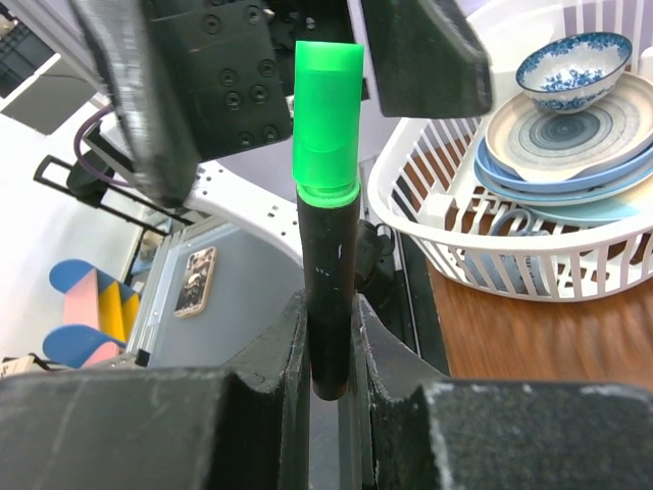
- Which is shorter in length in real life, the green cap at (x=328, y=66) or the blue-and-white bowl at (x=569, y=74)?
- The green cap
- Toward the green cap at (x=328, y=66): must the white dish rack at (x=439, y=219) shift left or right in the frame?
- Left
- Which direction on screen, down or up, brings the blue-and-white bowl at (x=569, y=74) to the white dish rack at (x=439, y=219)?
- Down
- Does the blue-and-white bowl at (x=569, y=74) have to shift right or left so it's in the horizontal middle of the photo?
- Left
